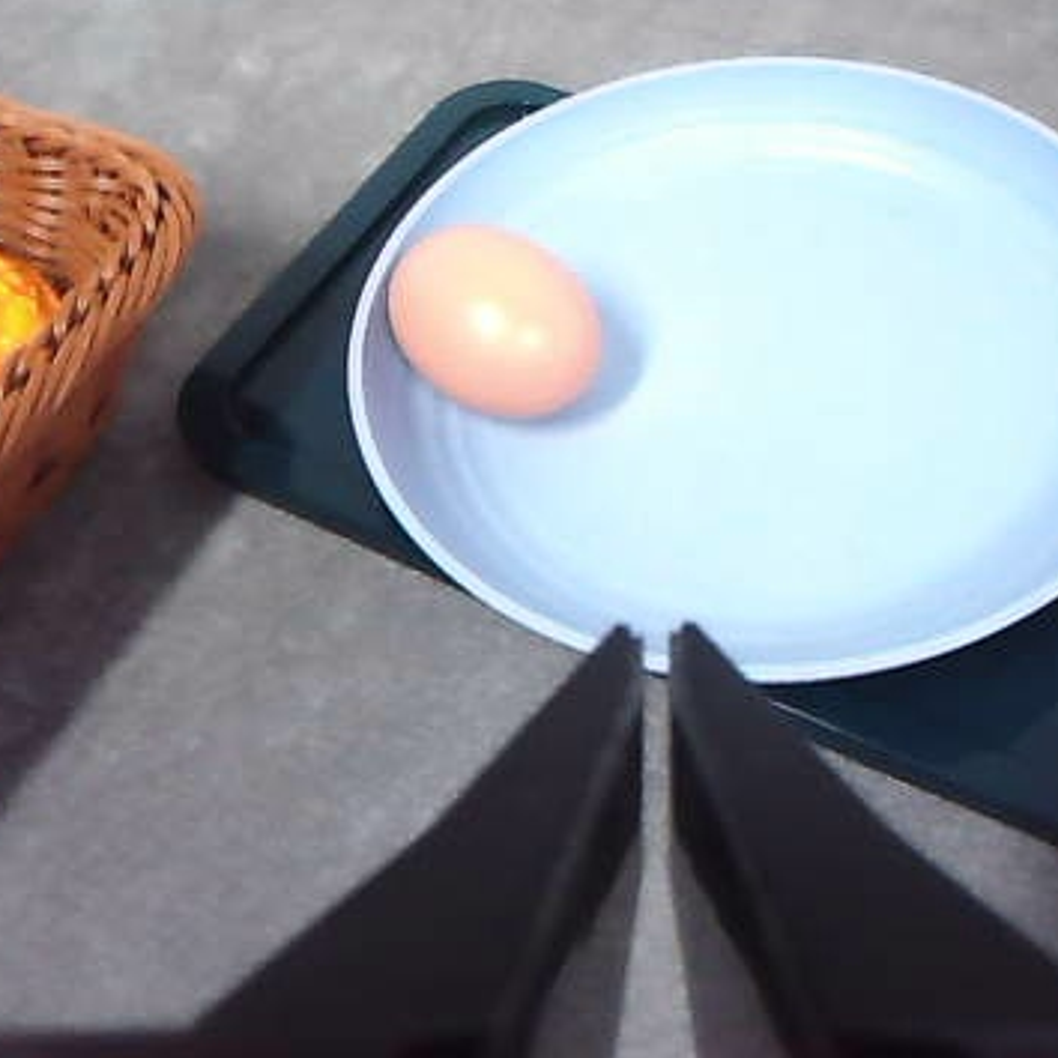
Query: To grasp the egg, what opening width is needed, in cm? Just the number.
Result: 5.5
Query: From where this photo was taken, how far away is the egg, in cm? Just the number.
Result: 31.4
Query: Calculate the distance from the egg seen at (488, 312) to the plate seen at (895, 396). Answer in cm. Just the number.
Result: 10.2
